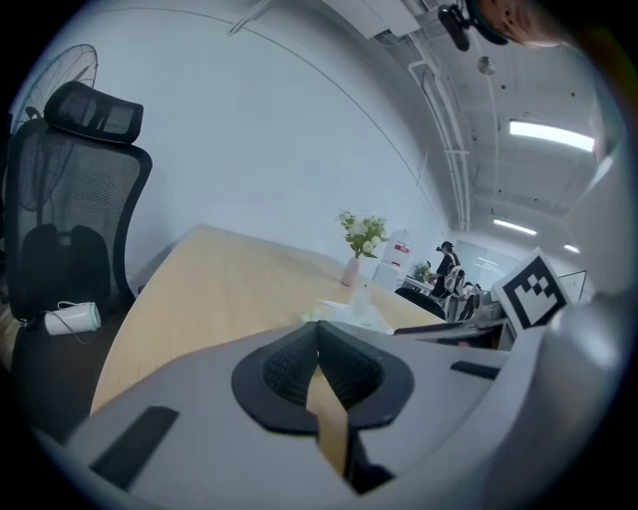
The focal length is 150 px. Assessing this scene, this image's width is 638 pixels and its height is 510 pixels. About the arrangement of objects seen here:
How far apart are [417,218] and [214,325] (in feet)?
8.554

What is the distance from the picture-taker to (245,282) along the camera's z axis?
338 millimetres

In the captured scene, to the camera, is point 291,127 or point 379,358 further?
point 291,127

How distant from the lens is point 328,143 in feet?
3.193

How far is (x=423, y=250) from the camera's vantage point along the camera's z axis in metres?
2.543

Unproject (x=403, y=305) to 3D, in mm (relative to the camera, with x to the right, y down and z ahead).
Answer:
(393, 250, 614)

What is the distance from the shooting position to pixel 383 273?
1722 millimetres

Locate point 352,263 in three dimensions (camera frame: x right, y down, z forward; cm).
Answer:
(14.5, 5.2, 61.9)

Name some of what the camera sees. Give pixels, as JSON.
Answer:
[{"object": "pack", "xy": [343, 313]}]

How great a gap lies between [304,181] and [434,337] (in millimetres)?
1046

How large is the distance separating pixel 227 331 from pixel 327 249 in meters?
1.109

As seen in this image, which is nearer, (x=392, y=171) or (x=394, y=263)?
(x=392, y=171)

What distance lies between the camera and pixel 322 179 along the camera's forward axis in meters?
1.039

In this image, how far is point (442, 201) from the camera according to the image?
255.9cm

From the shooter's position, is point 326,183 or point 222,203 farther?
point 326,183

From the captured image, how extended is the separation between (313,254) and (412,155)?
6.198ft

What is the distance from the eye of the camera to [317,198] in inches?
42.00

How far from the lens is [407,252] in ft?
5.362
